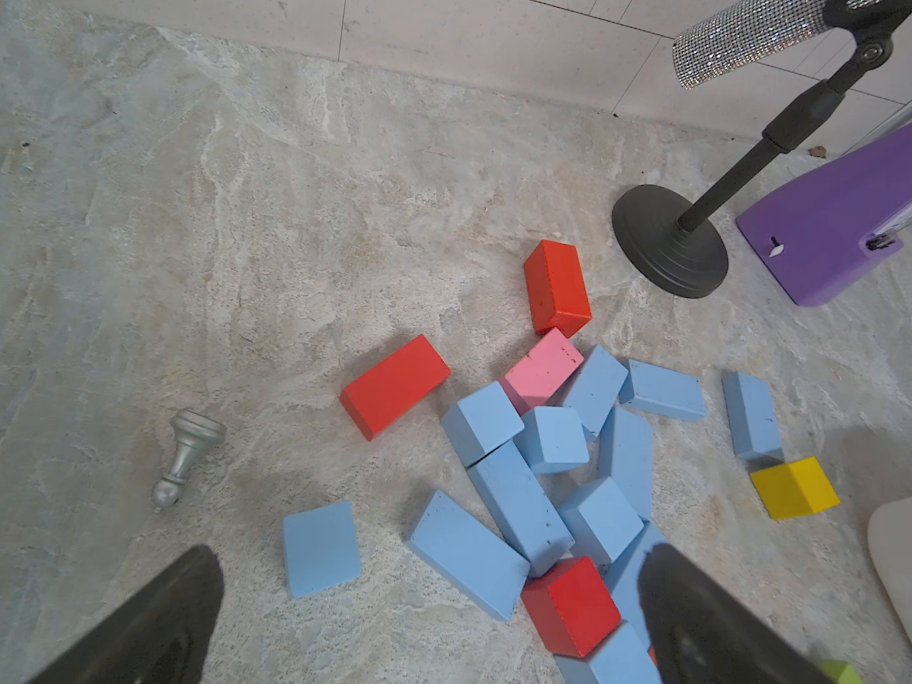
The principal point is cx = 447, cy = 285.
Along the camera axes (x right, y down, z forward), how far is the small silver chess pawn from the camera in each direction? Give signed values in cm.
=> [-10.3, 5.2, 19.5]
